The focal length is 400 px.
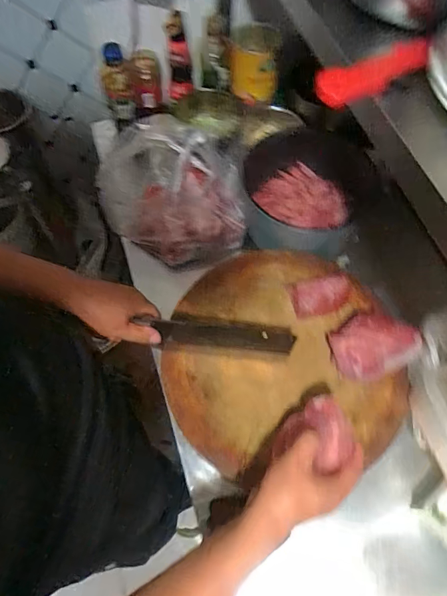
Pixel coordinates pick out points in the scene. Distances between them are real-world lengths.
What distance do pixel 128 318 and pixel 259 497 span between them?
0.26 meters

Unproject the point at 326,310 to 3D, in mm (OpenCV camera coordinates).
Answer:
(165, 21, 639)

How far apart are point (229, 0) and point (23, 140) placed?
0.62 meters

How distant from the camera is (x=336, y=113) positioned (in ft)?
2.29

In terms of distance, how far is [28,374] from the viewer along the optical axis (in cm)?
63.5

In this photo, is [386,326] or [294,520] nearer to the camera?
[294,520]

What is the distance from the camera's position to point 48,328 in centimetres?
63.1

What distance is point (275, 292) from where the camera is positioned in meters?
0.67

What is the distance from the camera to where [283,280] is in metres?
0.67

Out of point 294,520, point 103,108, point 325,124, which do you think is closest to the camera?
point 294,520

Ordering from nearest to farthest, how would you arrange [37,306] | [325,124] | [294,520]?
[294,520] < [37,306] < [325,124]

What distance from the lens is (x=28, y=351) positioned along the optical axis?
629mm

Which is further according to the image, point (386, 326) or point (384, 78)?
point (386, 326)

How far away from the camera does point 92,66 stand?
0.93 meters

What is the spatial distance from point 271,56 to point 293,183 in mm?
237

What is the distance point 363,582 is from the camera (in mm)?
663

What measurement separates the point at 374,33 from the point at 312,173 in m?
0.30

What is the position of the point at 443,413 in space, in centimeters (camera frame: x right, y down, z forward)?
(29.0, 15.2, 52.7)

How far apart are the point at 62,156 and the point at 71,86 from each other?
184 millimetres

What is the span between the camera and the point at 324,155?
30.58 inches

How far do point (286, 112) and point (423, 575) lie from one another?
0.89m

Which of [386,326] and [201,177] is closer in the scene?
[386,326]

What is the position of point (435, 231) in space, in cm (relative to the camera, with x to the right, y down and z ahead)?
(40.9, -12.8, 77.1)
